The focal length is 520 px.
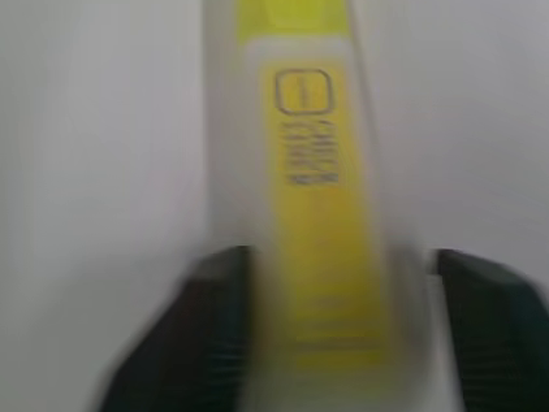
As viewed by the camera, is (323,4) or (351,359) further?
(323,4)

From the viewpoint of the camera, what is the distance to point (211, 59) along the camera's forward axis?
0.129 metres

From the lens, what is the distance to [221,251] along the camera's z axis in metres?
0.100

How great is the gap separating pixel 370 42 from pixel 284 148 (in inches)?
1.90

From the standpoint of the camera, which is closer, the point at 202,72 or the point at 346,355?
the point at 346,355

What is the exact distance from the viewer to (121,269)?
0.350ft

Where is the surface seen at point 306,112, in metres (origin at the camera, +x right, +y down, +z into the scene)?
(0.007, -0.019, 0.108)

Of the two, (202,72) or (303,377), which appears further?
(202,72)

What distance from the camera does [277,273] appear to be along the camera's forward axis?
0.303 ft

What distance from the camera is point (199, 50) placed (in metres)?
0.132

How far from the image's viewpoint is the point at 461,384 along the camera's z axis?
0.271ft

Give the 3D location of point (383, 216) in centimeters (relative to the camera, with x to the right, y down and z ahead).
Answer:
(2.3, 0.2, 10.8)

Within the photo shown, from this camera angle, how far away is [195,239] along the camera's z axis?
0.108 metres

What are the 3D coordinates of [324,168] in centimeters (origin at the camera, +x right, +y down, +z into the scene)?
(1.0, -0.7, 10.2)

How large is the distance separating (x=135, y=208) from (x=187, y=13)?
0.057 metres

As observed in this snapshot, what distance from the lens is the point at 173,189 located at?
11.5 cm

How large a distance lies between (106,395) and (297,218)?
1.82 inches

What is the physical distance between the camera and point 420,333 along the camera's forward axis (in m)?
0.099

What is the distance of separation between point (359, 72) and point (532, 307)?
2.94 inches

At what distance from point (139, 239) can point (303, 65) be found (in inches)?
2.04

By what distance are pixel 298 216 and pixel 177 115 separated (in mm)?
45
